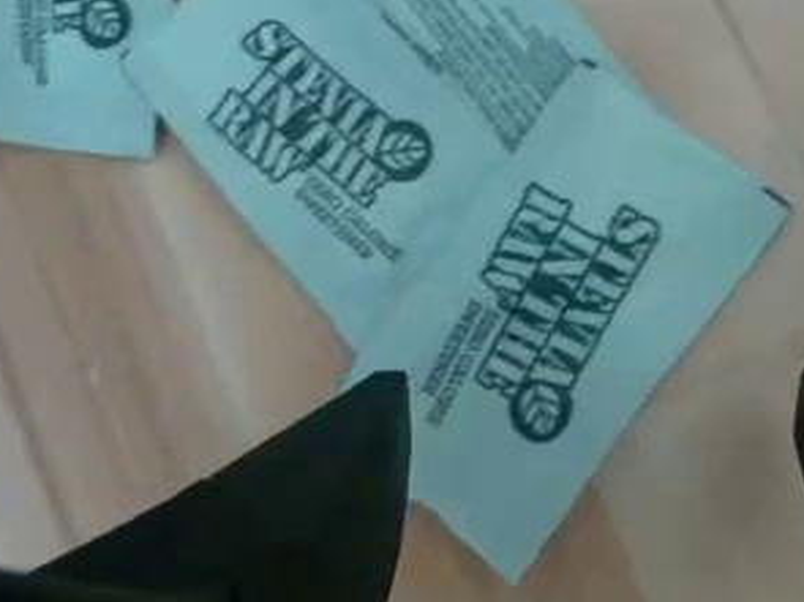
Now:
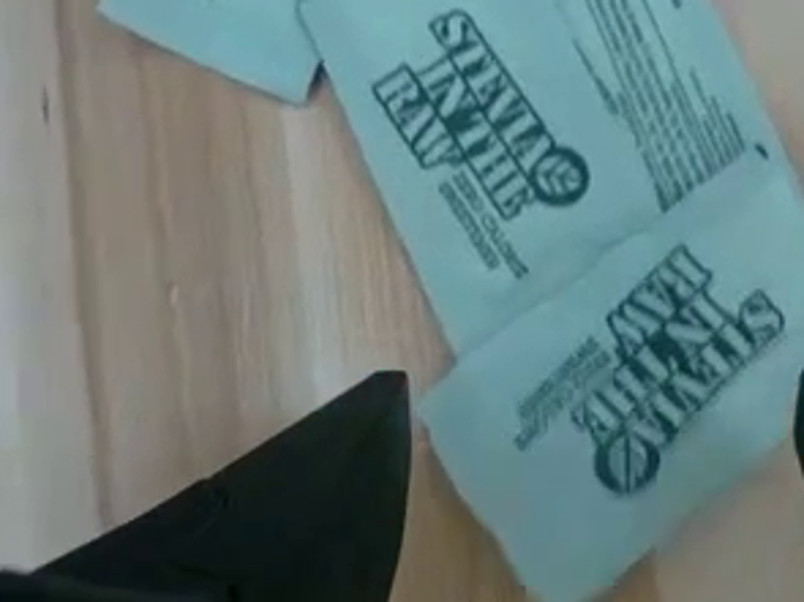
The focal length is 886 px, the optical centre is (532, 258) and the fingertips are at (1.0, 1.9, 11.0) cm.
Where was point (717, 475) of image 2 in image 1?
[632, 397]
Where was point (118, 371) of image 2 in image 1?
[66, 462]
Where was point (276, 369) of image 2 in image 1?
[206, 419]
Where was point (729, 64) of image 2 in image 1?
out of view
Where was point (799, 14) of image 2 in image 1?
out of view
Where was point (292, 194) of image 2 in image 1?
[169, 245]
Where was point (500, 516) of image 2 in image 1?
[433, 493]
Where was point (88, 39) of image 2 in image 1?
out of view
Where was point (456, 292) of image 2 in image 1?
[340, 292]
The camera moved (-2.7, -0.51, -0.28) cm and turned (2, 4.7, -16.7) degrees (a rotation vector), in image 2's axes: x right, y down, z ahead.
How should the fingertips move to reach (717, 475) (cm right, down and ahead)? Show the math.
Match in image 1: (632, 397)
Lens distortion: small
With the camera's turn undone = (632, 397) rotated by (-2, -4.7, 16.7) degrees = (512, 440)
Shift in x = 512 - 717 = -205 px
Pixels from centre = 512 - 532 = -20 px
Depth = (focal length × move right - pixels from centre × move ahead) / shift = (886 × (-2.7) - (-20) × (-0.28)) / (-205) = (-2392.2 - 5.6) / (-205) = -2397.8 / (-205) = 11.7 cm
Right of the camera = (x - centre x) × depth / focal length = (717 - 532) × 11.7 / 886 = 2.4 cm
Down from the camera = (y - centre y) × depth / focal length = (475 - 258) × 11.7 / 886 = 2.9 cm
Offset = (right, down, depth) - fingertips = (2.4, 2.9, 11.7) - (1.0, 1.9, 11.0) = (1.4, 1.0, 0.7) cm
Between the fingers? maybe
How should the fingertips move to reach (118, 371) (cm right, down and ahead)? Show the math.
Match in image 1: (66, 462)
Lens distortion: small
With the camera's turn undone = (66, 462) rotated by (-2, -4.7, 16.7) degrees = (-80, 343)
Shift in x = -80 - 118 = -198 px
Pixels from centre = -80 - 532 = -612 px
Depth = (focal length × move right - pixels from centre × move ahead) / shift = (886 × (-2.7) - (-612) × (-0.28)) / (-198) = (-2392.2 - 171.36) / (-198) = -2563.56 / (-198) = 12.9 cm
Right of the camera = (x - centre x) × depth / focal length = (118 - 532) × 12.9 / 886 = -6.0 cm
Down from the camera = (y - centre y) × depth / focal length = (371 - 258) × 12.9 / 886 = 1.6 cm
Offset = (right, down, depth) - fingertips = (-6.0, 1.6, 12.9) - (1.0, 1.9, 11.0) = (-7.0, -0.3, 1.9) cm
Between the fingers? no
